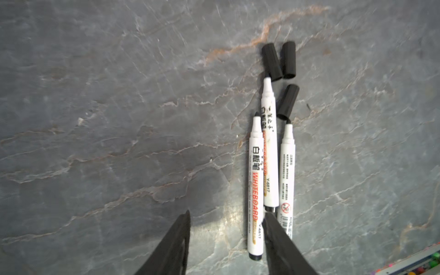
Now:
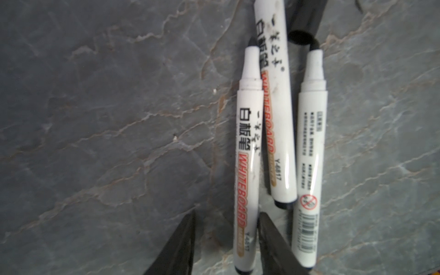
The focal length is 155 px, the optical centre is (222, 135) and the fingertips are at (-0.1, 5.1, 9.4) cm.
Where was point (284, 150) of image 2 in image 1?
[272, 174]
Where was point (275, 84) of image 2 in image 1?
[269, 137]
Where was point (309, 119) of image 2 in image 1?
[285, 158]
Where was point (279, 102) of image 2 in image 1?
[270, 147]
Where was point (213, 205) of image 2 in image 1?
[227, 209]
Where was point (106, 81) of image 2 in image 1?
[178, 122]
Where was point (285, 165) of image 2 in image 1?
[272, 183]
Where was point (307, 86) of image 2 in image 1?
[285, 140]
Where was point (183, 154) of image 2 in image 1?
[214, 171]
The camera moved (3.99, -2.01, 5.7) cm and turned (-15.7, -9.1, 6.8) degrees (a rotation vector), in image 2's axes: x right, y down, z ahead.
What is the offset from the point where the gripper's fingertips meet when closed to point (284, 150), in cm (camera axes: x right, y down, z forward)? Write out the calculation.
In image 1: (272, 174)
Lens distortion: small, but non-square pixels can throw off triangulation
Estimated depth ≈ 8.3 cm
Right of the camera = (x - centre x) · depth / focal length = (284 - 222) · 8.3 / 155 = 3.3 cm
Down from the camera = (y - centre y) · depth / focal length = (150 - 135) · 8.3 / 155 = 0.8 cm
From the fingertips = (right, down, depth) - fingertips = (3.3, 0.8, 8.3) - (-0.1, 5.1, 9.4) = (3.4, -4.3, -1.1) cm
Between the fingers? no
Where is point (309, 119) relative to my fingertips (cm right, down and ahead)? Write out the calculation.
In image 1: (285, 158)
Lens distortion: small, but non-square pixels can throw off triangulation
Estimated depth ≈ 8.1 cm
Right of the camera = (x - centre x) · depth / focal length = (309 - 222) · 8.1 / 155 = 4.5 cm
Down from the camera = (y - centre y) · depth / focal length = (119 - 135) · 8.1 / 155 = -0.8 cm
From the fingertips = (right, down, depth) - fingertips = (4.5, -0.8, 8.1) - (-0.1, 5.1, 9.4) = (4.6, -5.9, -1.3) cm
Between the fingers? no
